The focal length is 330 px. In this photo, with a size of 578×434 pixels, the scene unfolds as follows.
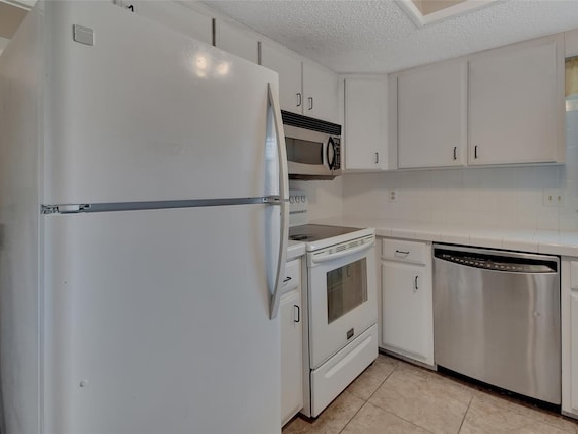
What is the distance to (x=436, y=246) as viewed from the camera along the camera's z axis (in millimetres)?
2101

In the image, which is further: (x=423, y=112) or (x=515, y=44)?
(x=423, y=112)

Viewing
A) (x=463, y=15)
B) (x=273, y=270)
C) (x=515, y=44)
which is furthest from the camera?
(x=515, y=44)

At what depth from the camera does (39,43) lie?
0.77m

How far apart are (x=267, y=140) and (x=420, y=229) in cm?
144

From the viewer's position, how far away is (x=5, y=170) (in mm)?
1069

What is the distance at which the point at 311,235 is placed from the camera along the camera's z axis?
199 cm

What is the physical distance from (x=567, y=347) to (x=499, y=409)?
0.49 meters

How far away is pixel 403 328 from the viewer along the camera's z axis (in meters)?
2.28

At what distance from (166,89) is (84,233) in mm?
426

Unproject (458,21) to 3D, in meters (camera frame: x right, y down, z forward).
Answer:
(0.93, -1.07, 1.82)

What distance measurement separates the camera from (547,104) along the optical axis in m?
1.99

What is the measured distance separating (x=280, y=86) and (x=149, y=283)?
4.89 ft

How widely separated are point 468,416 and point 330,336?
850mm

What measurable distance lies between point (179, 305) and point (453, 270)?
1.70 meters

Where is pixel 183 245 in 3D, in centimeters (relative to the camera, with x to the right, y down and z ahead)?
(-30, 8, 96)

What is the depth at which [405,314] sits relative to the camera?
2259 millimetres

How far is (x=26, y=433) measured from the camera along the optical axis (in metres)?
0.87

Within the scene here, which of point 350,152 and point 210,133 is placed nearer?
point 210,133

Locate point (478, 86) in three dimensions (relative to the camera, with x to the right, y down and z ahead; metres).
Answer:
(1.28, -0.88, 2.23)

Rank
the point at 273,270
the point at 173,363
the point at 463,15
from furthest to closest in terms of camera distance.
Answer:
the point at 463,15, the point at 273,270, the point at 173,363

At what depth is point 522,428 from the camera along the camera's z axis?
1.67m

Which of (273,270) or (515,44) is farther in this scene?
(515,44)
